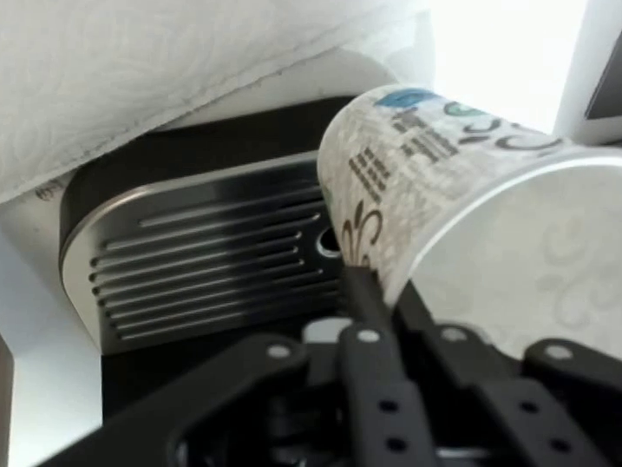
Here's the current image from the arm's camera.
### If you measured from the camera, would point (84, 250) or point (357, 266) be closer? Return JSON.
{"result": "point (357, 266)"}

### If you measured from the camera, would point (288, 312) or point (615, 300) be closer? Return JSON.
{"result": "point (615, 300)"}

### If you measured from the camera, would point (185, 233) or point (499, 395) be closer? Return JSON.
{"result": "point (499, 395)"}

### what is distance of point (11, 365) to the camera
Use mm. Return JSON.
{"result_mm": 388}

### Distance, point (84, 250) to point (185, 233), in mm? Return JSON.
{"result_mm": 46}

